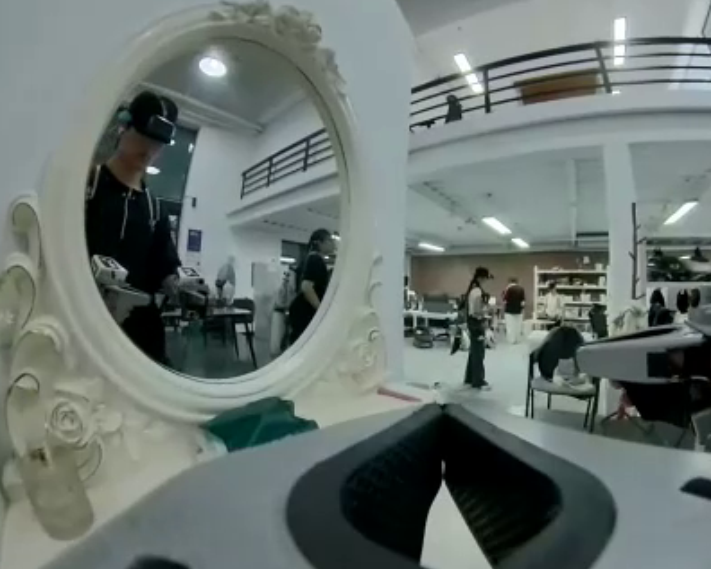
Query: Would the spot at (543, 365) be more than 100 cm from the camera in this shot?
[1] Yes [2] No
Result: 1
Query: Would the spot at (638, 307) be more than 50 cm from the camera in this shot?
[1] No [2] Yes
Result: 2
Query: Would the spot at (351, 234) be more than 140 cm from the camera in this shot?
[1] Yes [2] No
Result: 2
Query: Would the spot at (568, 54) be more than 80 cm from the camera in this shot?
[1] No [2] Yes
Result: 2
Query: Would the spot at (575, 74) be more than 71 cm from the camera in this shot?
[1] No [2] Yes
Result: 2
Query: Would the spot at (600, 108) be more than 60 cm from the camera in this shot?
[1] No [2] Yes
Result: 2
